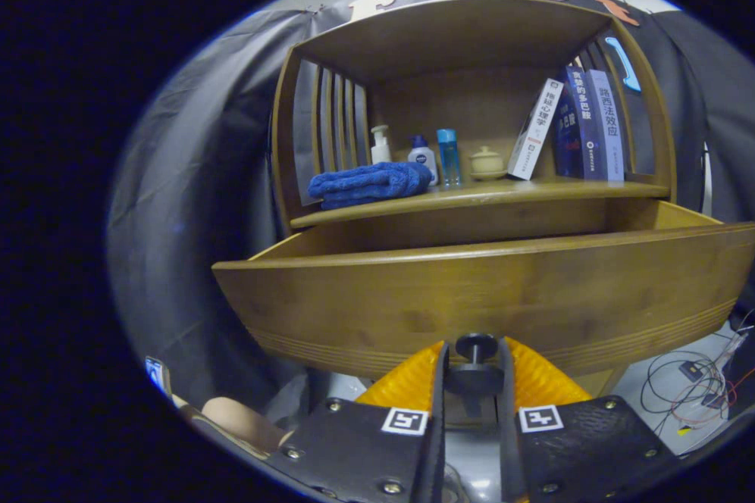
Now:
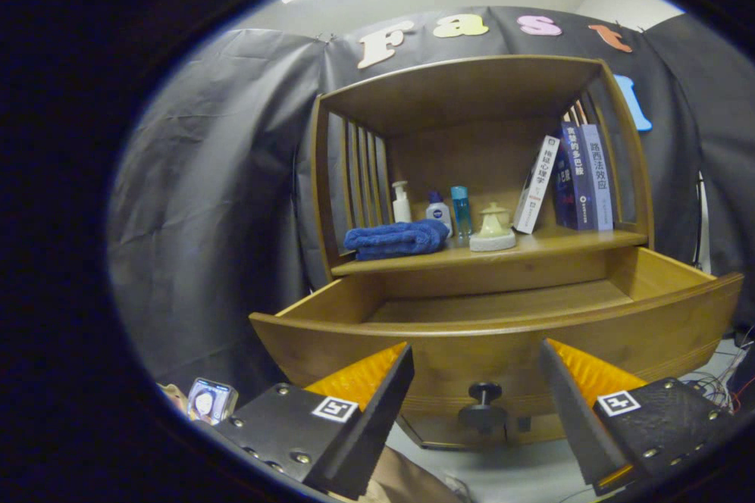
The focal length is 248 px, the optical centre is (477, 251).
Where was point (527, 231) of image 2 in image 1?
[524, 177]
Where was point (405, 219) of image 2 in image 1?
[384, 168]
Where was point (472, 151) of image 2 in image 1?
[463, 97]
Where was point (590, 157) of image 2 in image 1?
[599, 101]
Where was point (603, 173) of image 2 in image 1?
[614, 119]
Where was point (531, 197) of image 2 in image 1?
[530, 139]
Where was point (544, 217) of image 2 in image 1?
[543, 167]
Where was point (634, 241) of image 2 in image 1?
[650, 192]
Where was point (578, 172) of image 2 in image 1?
[585, 116]
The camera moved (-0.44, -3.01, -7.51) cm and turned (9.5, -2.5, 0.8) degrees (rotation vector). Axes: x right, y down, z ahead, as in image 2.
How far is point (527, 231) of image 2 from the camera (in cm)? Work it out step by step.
Match in image 1: (524, 177)
Lens distortion: too large to triangulate
Estimated depth ≈ 51.6 cm
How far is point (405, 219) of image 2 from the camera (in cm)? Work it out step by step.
Match in image 1: (384, 168)
Lens distortion: too large to triangulate
Estimated depth ≈ 61.3 cm
